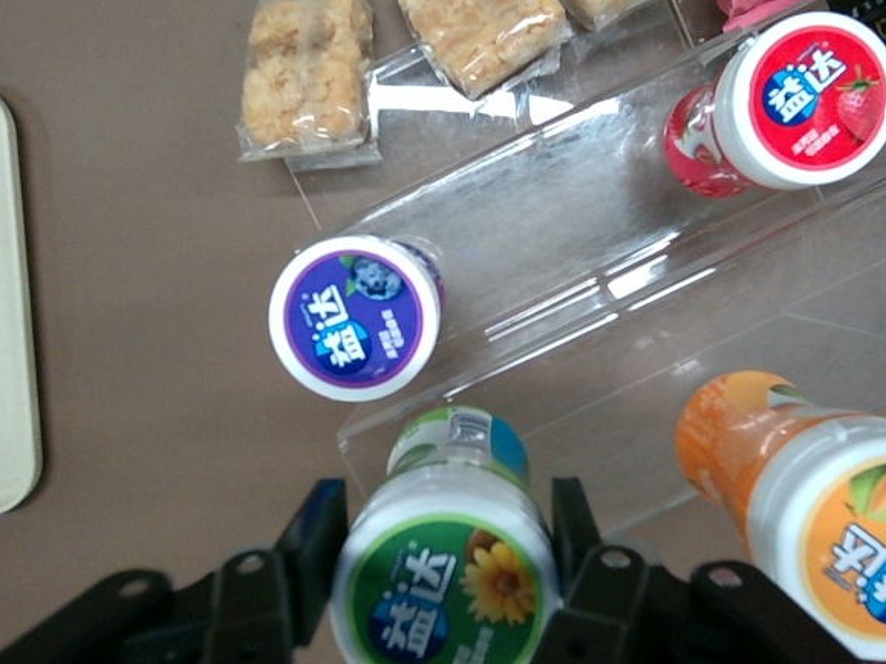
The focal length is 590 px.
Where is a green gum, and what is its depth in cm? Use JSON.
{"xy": [443, 577], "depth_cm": 12.6}
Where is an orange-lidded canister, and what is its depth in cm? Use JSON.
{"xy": [853, 543], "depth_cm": 13.5}
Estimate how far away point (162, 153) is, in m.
0.354
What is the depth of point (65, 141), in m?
0.354
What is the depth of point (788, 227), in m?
0.214
